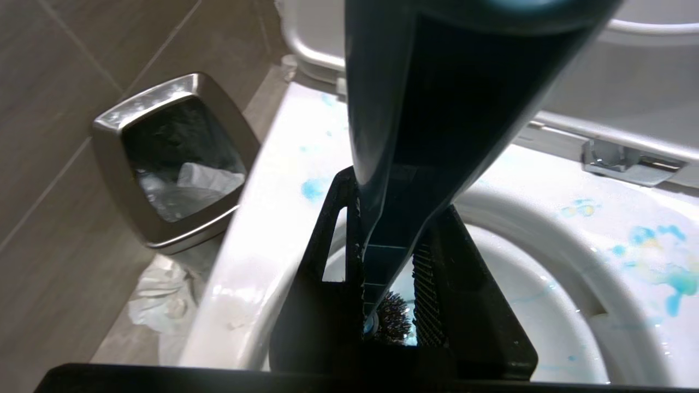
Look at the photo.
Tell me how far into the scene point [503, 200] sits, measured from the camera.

27.1 centimetres

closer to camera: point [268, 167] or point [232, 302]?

Point [232, 302]

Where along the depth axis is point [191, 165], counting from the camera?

55.6 centimetres

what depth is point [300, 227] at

26.0 centimetres

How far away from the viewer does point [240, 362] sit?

22.4 centimetres

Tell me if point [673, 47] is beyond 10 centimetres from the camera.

Yes

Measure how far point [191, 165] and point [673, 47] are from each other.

56.7 centimetres

